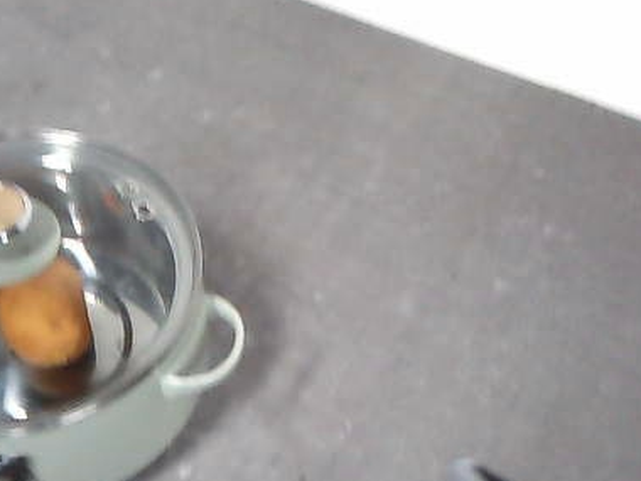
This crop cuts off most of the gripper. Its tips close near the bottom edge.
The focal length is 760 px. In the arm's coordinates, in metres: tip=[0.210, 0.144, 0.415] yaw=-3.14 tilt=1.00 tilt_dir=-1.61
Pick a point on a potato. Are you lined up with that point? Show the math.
Potato: pixel (41, 313)
Going straight down, the gripper lands: below the image
Error right in the image ~ -0.114 m
Error up in the image ~ 0.246 m
Image right, in the arm's axes = (cos(yaw), sin(yaw)) = (cos(-3.14), sin(-3.14)) = (-1.000, -0.002)
Image up, in the arm's axes = (-sin(yaw), cos(yaw)) = (0.002, -1.000)
Move = error right * image right + error up * image up = -0.114 * (-1.000, -0.002) + 0.246 * (0.002, -1.000) = (0.114, -0.246) m
New position = tip + move = (0.210, 0.144) + (0.114, -0.246) = (0.324, -0.102) m
Length of the move = sqrt(0.114**2 + (-0.246)**2) = 0.271 m
Lined up (within 0.02 m)? 0.271 >= 0.02, so no
